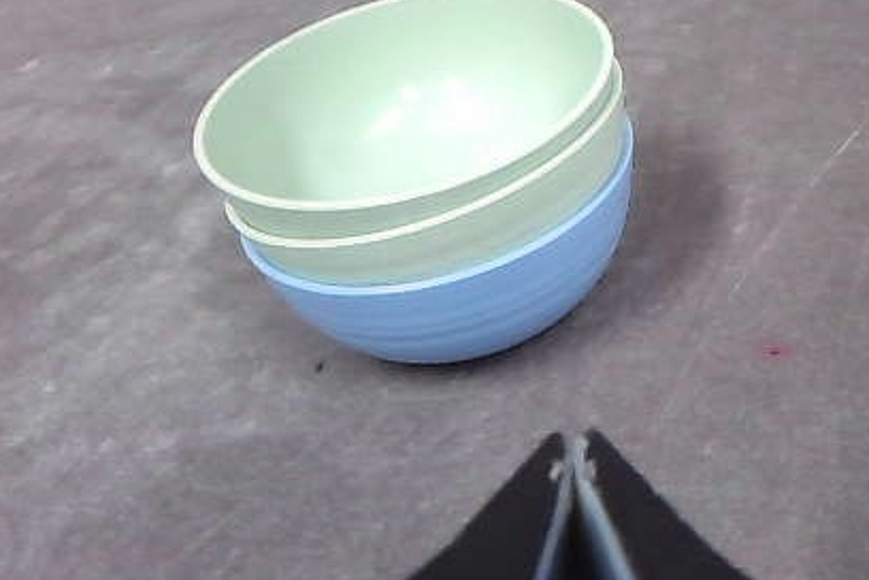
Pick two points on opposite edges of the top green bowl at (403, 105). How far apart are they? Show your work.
Real size ≈ 12.6 cm
Edges: (206, 174), (610, 39)
Size in pixels = √((610 − 206)² + (174 − 39)²) = 426 px
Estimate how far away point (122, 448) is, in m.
0.328
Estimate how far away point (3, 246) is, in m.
0.461
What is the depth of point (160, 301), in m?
0.397
